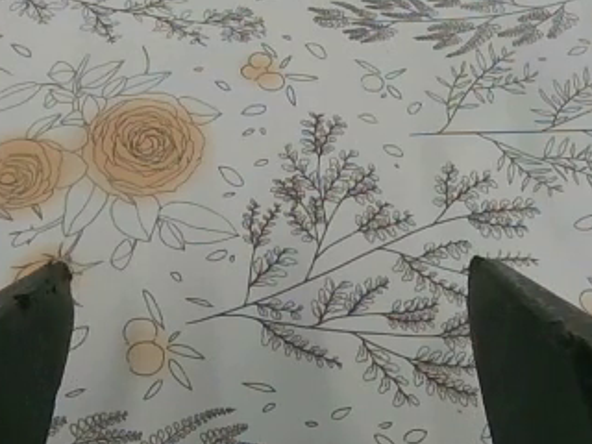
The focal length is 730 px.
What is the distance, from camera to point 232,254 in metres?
0.224

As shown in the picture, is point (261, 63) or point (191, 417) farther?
point (261, 63)

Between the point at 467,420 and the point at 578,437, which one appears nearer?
the point at 578,437

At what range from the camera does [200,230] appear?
22.7cm

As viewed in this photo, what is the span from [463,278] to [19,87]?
16.1 cm

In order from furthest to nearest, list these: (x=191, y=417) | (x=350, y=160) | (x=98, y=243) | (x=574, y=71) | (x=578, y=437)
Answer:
(x=574, y=71) → (x=350, y=160) → (x=98, y=243) → (x=191, y=417) → (x=578, y=437)

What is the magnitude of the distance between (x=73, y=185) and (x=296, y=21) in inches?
4.14

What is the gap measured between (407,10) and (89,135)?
0.131 meters

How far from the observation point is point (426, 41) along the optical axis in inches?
10.76

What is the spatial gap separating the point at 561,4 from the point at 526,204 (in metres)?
0.099

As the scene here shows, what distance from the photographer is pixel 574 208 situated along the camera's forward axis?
246mm

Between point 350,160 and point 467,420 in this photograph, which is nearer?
point 467,420

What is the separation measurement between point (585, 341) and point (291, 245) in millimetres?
132

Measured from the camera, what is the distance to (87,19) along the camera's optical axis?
261mm

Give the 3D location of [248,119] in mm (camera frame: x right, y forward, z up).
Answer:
(-16, 248, 35)

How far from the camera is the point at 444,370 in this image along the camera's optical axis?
0.215m

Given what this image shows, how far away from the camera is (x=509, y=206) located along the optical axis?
244mm

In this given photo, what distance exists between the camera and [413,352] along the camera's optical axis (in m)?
0.216

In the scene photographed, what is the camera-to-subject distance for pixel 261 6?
0.272 meters

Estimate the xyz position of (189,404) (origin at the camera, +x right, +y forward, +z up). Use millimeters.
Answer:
(-29, 202, -50)

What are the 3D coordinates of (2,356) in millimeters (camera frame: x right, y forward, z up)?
(-46, 113, -21)

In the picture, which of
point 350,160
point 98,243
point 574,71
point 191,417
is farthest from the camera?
point 574,71

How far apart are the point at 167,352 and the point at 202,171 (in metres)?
0.061
